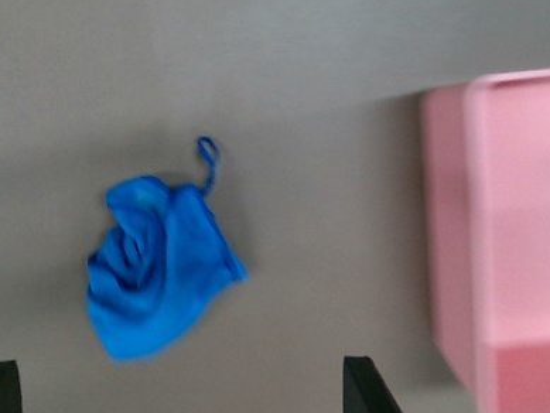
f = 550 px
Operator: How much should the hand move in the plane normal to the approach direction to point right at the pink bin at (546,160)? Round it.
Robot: 0.27 m right and 0.04 m up
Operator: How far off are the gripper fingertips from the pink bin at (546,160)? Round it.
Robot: 0.37 m
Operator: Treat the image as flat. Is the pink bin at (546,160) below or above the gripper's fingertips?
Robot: above
